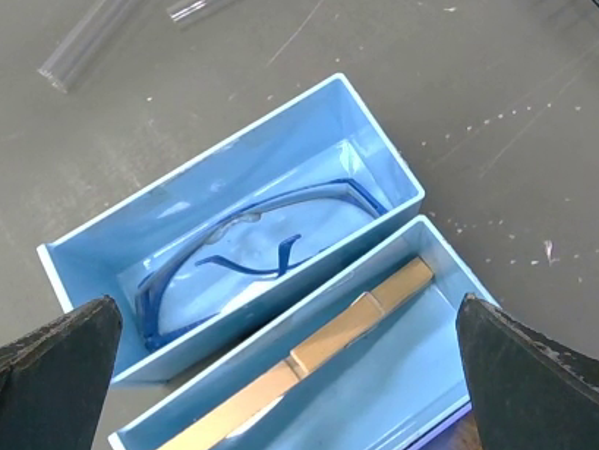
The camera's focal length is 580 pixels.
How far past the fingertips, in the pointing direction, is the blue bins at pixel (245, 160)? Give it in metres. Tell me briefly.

0.140 m from the fingertips.

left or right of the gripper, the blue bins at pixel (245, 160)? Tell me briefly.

Left for the blue bins at pixel (245, 160).

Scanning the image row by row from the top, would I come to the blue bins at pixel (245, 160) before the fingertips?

Yes.

